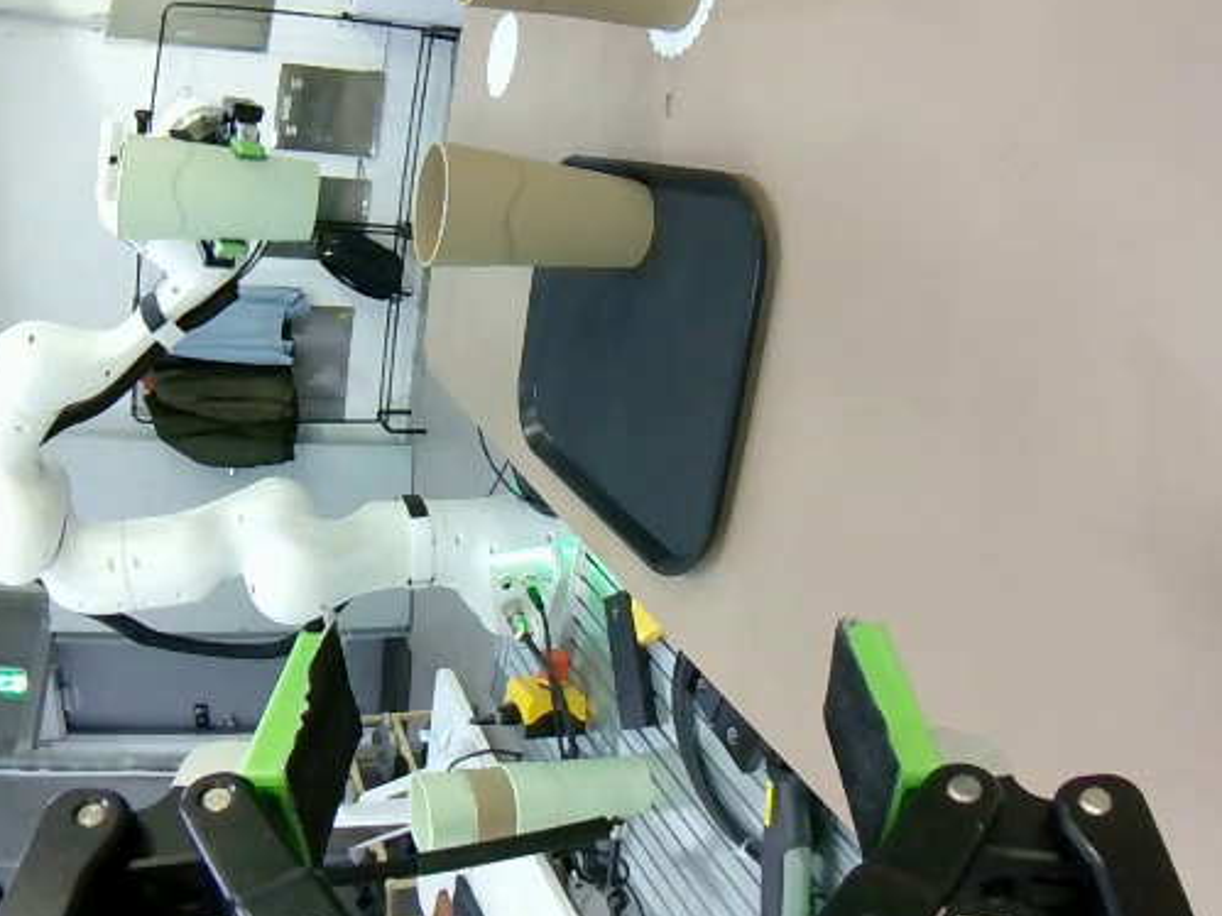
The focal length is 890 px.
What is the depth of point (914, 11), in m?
0.39
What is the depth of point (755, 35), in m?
0.51
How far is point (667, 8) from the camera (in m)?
0.57
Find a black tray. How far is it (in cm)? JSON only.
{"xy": [635, 363], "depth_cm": 64.6}
